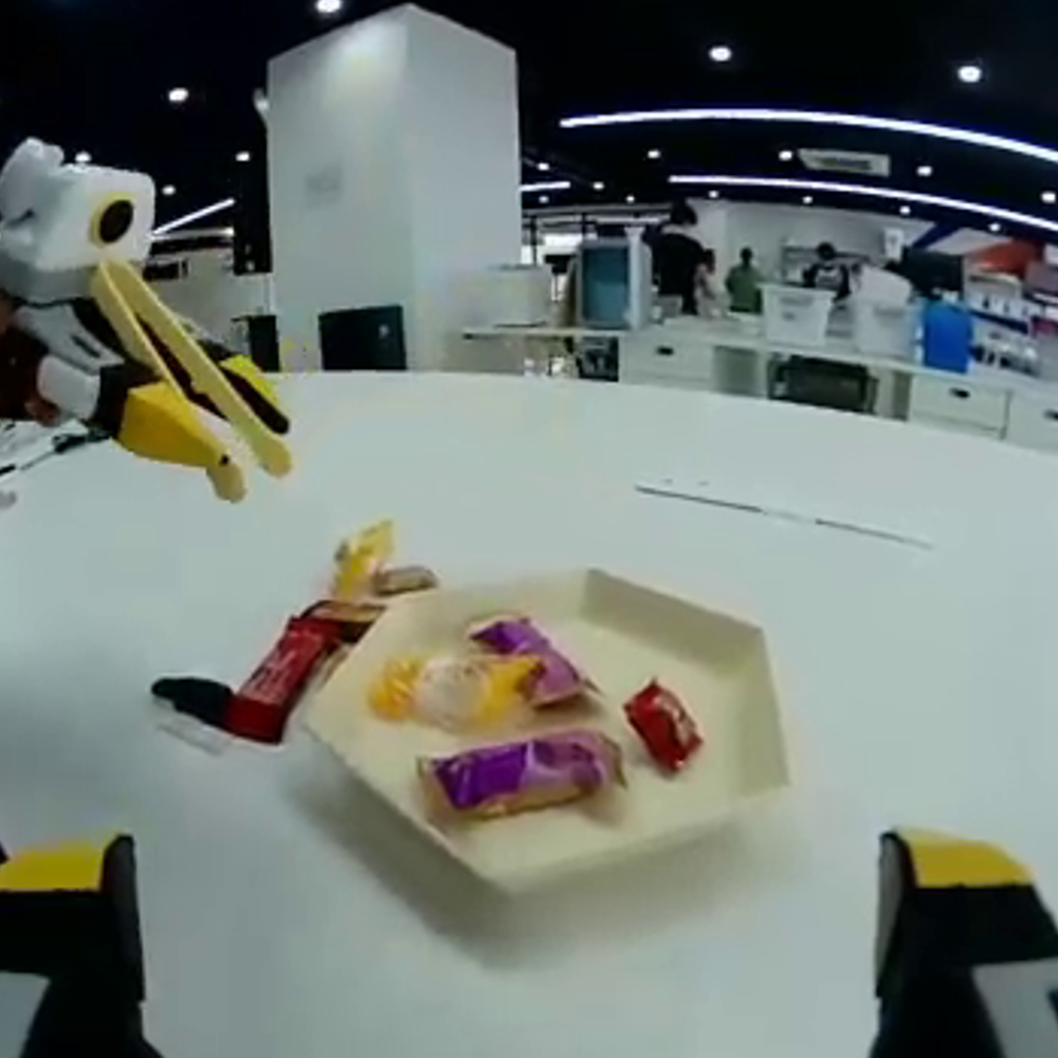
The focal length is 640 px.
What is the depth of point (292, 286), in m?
3.088
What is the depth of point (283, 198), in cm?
291.7
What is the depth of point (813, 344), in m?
2.147
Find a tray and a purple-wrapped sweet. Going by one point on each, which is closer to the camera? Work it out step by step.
Tray: pixel (626, 632), depth ≈ 35.6 cm
Purple-wrapped sweet: pixel (559, 768), depth ≈ 23.8 cm
Depths: 23.8 < 35.6
Closer: purple-wrapped sweet
